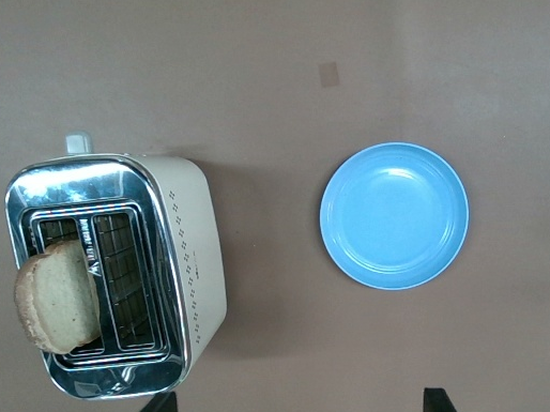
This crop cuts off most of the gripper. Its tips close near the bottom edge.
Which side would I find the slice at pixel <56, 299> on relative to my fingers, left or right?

Left, I think.

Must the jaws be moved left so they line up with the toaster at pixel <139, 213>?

yes

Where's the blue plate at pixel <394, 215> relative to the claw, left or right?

Right for the blue plate.

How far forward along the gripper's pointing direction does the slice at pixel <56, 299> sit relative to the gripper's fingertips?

21.8 centimeters from the fingertips.

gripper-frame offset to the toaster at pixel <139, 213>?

Shift 17.0 centimeters left, 6.9 centimeters up and 23.3 centimeters forward.

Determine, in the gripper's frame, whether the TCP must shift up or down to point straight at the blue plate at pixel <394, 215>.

It's up in the gripper's frame.

